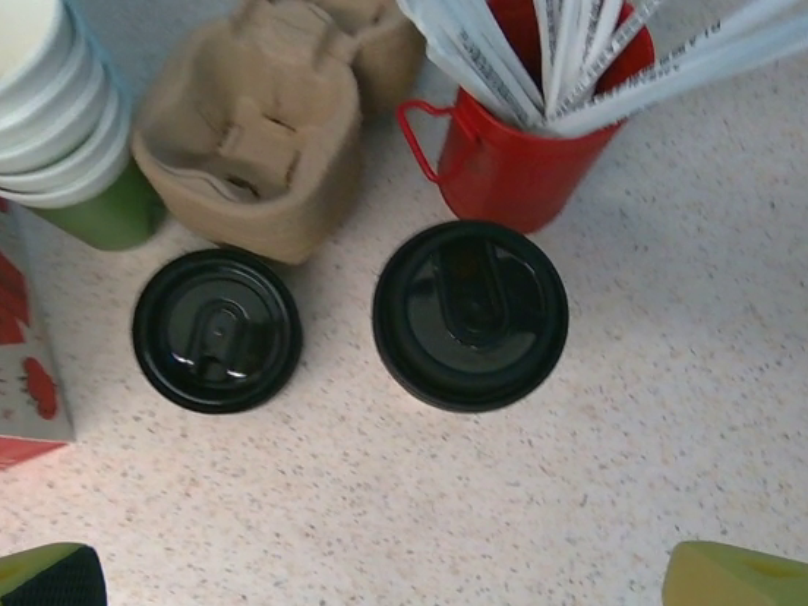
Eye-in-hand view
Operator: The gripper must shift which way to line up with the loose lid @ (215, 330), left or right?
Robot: left
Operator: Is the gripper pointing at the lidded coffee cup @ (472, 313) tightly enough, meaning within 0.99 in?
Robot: No
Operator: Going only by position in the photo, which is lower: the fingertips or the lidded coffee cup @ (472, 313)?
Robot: The fingertips
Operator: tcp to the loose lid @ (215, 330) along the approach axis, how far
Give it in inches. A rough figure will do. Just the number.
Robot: 9
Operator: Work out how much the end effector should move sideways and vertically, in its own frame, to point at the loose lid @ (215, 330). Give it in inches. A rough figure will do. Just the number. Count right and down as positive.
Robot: (-4, 2)
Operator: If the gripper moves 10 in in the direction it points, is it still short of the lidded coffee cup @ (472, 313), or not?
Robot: No
